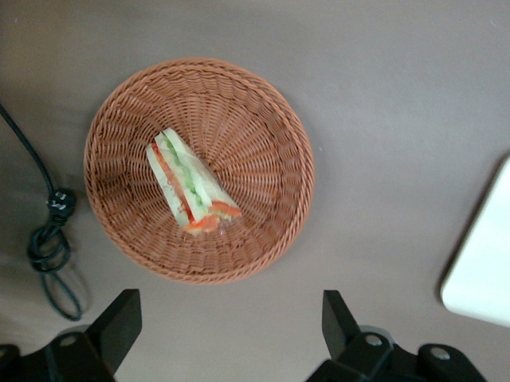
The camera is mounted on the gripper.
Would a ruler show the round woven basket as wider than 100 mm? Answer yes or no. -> Yes.
